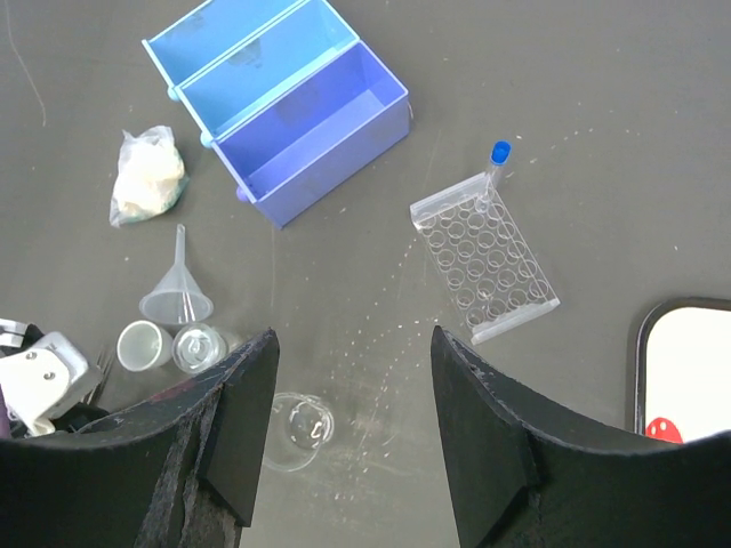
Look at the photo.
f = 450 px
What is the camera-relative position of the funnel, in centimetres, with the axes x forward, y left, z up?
(42.8, 18.1, -2.3)
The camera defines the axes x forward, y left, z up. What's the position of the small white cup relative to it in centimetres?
(41.2, 20.6, -6.0)
